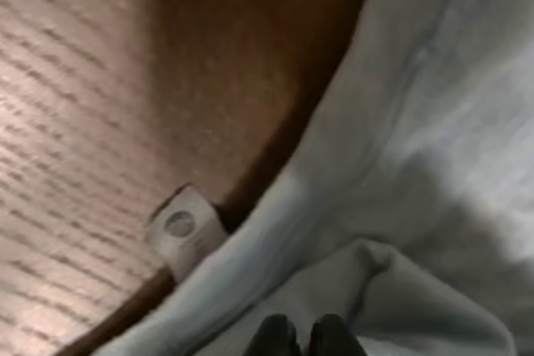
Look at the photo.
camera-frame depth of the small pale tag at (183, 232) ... 130 mm
